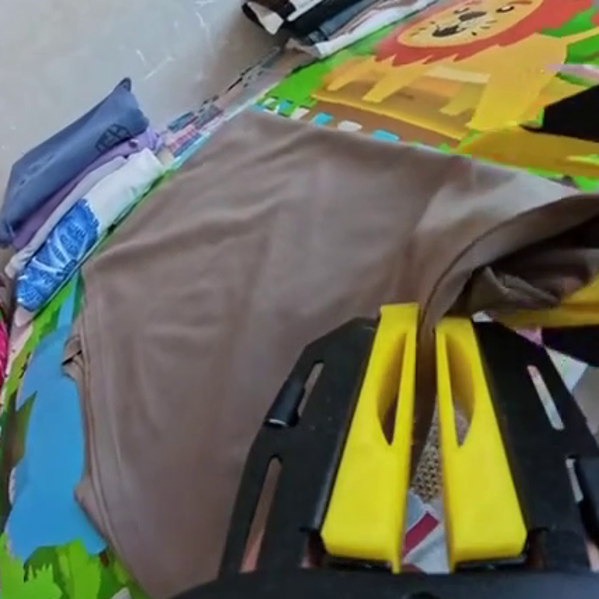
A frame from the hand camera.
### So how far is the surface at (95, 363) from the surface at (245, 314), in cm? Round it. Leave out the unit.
27

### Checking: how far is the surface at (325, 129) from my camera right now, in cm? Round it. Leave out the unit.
47

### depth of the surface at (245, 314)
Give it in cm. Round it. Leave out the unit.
36

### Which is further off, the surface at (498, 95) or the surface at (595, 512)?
surface at (498, 95)

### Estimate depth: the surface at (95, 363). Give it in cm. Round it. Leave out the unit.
49

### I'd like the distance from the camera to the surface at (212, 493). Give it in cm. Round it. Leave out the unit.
28

